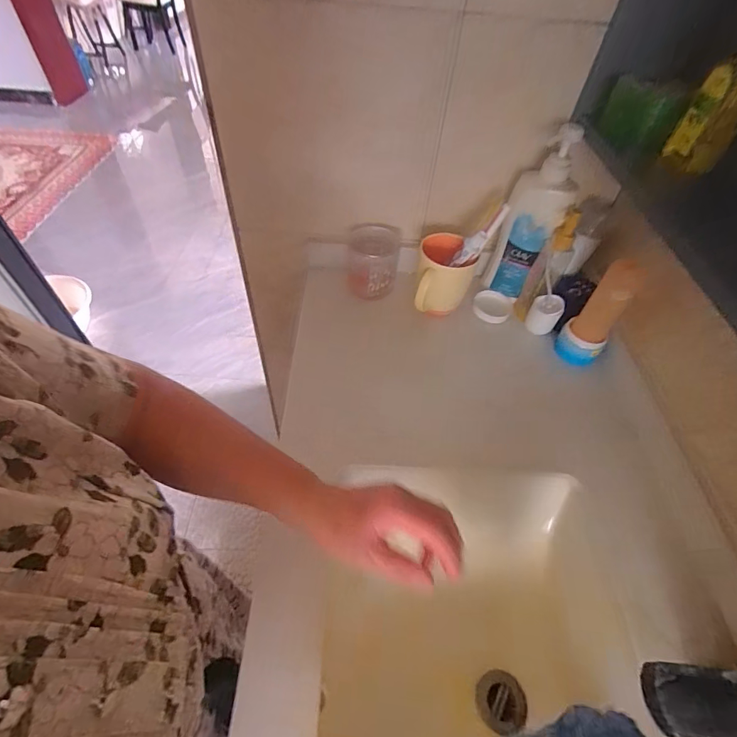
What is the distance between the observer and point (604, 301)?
0.528 m

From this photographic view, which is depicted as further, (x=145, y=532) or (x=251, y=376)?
(x=251, y=376)

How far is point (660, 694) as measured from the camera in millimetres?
275

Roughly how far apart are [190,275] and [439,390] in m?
1.587

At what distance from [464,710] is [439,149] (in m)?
0.761

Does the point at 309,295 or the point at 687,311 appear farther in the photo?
the point at 309,295

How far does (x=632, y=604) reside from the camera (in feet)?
1.504

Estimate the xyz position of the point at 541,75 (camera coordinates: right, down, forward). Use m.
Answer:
(0.221, -0.377, 0.510)

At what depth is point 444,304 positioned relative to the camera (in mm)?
609

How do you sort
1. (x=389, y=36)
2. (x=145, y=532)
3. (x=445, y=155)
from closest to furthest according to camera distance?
(x=145, y=532)
(x=389, y=36)
(x=445, y=155)

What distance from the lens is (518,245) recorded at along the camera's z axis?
1.914ft

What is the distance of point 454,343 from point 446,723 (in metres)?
0.534

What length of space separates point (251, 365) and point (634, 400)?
1264mm

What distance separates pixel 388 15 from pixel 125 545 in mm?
585

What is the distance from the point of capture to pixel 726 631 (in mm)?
399

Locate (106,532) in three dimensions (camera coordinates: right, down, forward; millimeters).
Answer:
(-142, 88, 215)

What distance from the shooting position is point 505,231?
585 mm

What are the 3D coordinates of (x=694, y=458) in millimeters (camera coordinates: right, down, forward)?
(364, 100, 457)

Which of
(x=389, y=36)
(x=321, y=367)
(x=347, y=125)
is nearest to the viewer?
(x=389, y=36)

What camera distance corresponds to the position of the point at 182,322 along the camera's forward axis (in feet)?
5.822

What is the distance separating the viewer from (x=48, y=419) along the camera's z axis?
0.208m

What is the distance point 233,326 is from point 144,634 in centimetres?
150.8

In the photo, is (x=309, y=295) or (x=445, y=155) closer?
(x=445, y=155)
